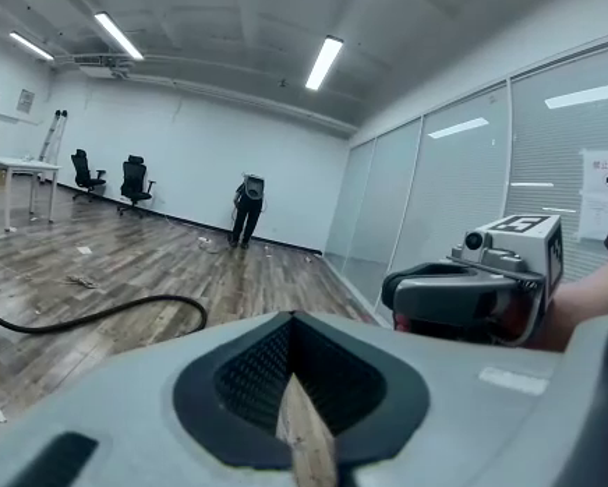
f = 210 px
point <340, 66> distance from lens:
2932 mm
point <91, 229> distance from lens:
2072 mm
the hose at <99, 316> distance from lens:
1045 mm
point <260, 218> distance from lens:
4205 mm
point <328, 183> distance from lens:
4265 mm
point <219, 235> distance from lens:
3888 mm
